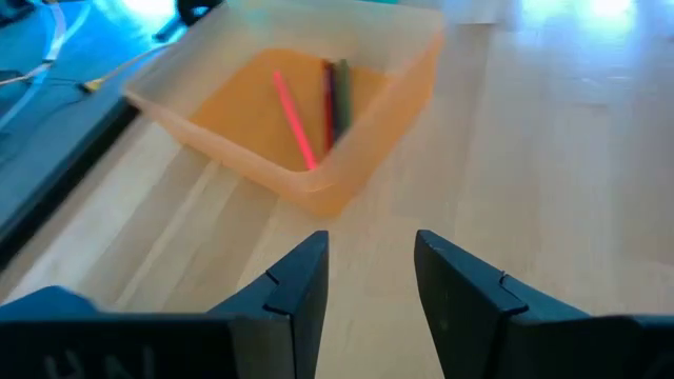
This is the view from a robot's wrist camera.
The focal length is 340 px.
Prompt: Lining up with the pink stick located at (284, 94) — what's the left/right and up/down move for the gripper? Tell me briefly.
Response: Go 2.8 inches to the left and 1.2 inches up.

Prompt: How far are the pincers' tips from the orange bin located at (204, 91)? Tell me briefly.
Response: I estimate 14.0 inches.

Prompt: What's the approach-axis offset to the pink stick located at (284, 94) from the fingertips? Tell me briefly.
Response: Close to 11.1 inches.

